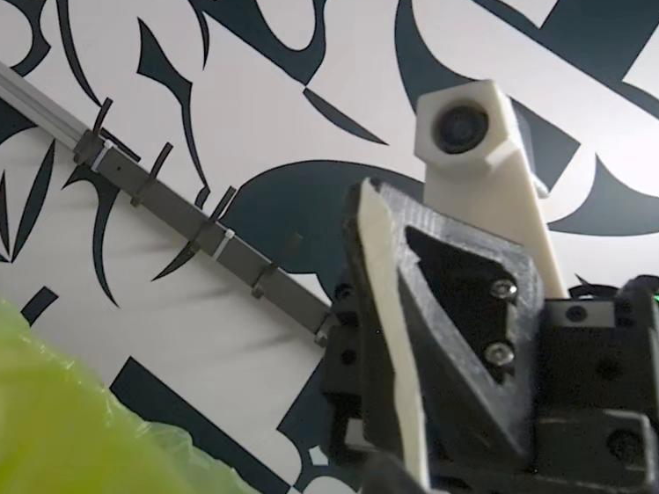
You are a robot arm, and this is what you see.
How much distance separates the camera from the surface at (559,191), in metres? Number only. 0.703
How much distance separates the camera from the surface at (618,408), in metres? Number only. 0.202
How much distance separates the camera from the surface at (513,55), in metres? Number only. 0.690
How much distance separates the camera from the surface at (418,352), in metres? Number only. 0.175
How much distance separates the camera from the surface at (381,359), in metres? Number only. 0.164
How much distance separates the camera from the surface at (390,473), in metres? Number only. 0.098
